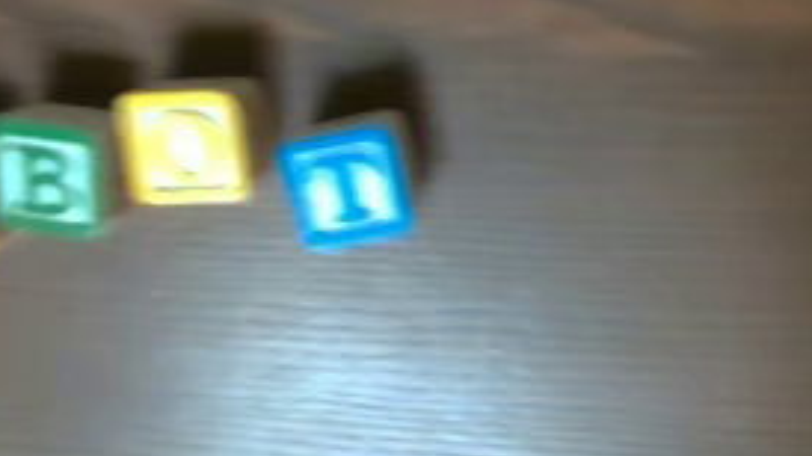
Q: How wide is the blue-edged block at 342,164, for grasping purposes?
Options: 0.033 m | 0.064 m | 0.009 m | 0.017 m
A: 0.033 m
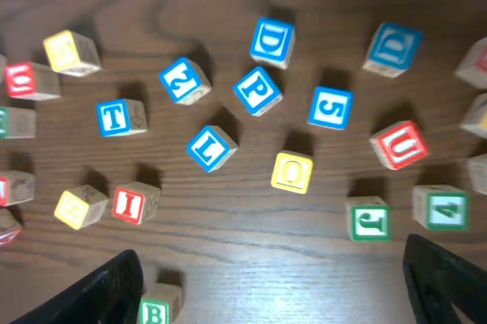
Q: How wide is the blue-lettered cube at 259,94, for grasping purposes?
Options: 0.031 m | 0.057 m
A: 0.031 m
